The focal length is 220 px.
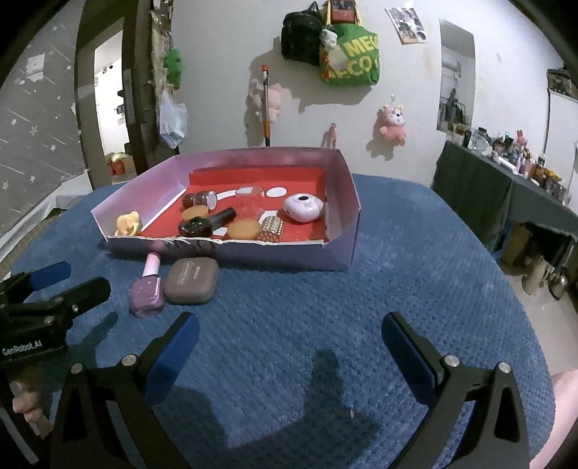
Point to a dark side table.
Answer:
(506, 188)

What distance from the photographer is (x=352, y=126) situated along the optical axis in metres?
1.14

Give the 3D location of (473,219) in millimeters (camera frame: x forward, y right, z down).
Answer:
(863, 970, -161)

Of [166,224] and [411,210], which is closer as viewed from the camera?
[166,224]

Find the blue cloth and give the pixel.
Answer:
[415, 289]

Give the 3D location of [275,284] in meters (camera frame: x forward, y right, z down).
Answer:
(0.196, -0.012, 0.031)

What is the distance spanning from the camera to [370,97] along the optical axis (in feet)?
3.31

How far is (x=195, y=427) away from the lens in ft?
0.32

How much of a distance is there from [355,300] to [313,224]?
11.8cm

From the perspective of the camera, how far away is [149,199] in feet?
1.03

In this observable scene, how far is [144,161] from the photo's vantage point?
674mm

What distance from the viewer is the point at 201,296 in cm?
16.9

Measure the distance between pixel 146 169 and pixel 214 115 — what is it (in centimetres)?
73.5

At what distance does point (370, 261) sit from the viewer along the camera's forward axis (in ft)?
0.71

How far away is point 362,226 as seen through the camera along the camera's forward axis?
271mm

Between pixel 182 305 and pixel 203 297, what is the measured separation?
0.088 feet

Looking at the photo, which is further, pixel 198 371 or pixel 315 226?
pixel 315 226

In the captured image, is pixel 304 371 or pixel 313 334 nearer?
pixel 304 371

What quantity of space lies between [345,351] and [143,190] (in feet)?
1.19
